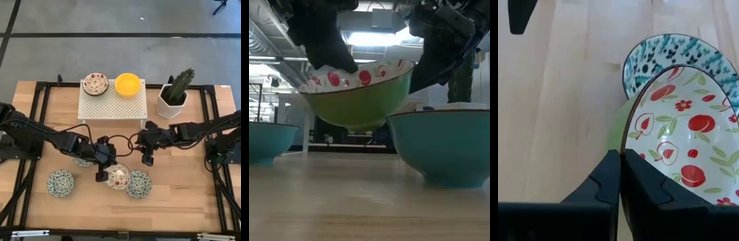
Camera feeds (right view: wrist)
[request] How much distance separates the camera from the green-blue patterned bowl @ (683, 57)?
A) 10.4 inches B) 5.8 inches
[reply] A)
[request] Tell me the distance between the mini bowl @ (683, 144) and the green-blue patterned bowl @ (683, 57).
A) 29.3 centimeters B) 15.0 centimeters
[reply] B)
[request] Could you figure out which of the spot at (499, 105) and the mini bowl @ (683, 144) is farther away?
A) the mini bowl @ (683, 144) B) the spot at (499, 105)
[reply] B)
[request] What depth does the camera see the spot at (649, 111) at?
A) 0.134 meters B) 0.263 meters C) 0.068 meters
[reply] A)
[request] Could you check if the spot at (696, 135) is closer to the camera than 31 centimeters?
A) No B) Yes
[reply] B)
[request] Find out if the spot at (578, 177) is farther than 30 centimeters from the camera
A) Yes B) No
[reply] B)
